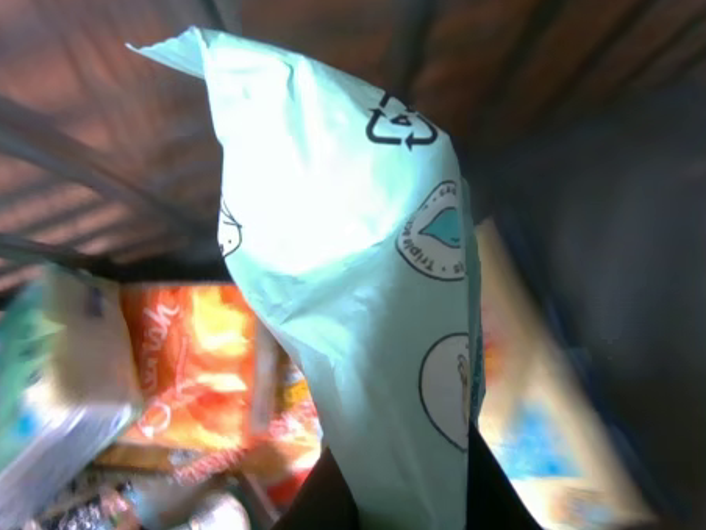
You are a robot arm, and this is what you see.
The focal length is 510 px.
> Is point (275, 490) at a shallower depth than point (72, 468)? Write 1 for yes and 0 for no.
0
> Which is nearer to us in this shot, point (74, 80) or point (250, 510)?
point (74, 80)
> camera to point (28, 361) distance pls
0.142 m
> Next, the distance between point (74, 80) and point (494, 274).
0.149 m
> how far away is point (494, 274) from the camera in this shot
0.190 m
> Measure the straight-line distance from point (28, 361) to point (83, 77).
0.093 m
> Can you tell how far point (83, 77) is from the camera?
0.082 m
